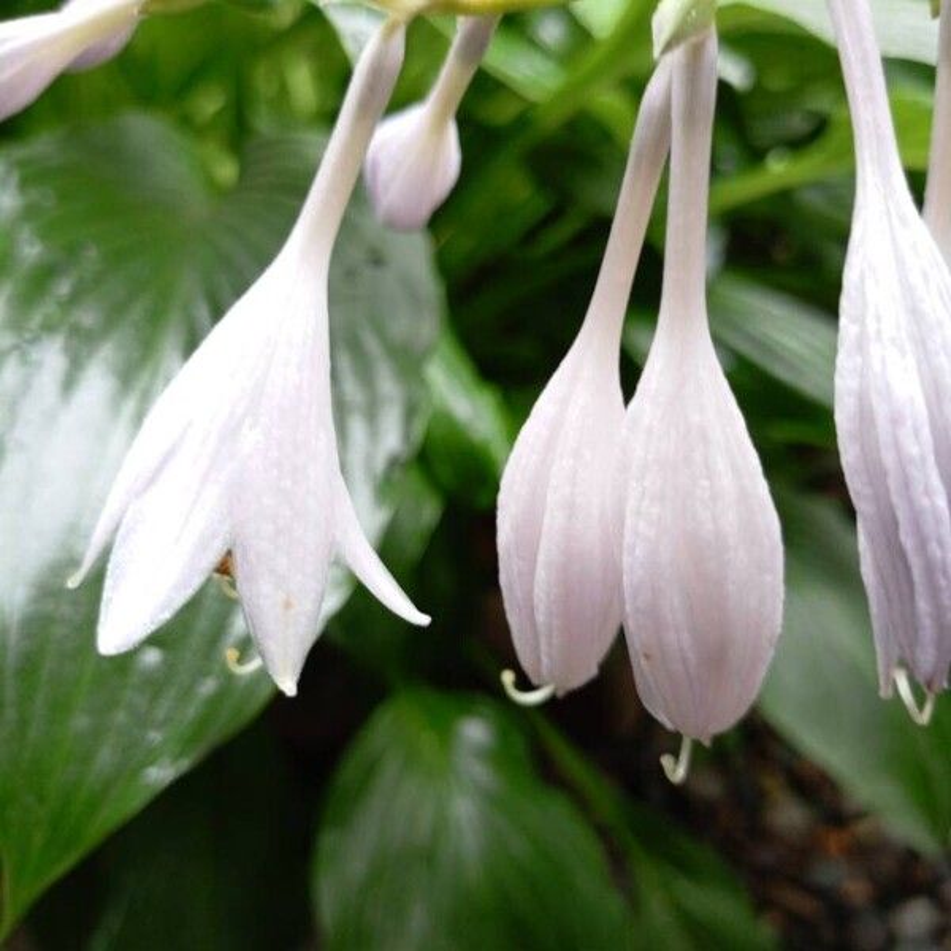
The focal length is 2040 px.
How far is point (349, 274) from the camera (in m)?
0.21
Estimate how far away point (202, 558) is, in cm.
14.0
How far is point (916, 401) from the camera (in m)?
0.13
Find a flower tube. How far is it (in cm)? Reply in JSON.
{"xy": [693, 474], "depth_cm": 13.5}
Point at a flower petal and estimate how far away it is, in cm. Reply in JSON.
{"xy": [370, 560], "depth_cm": 14.6}
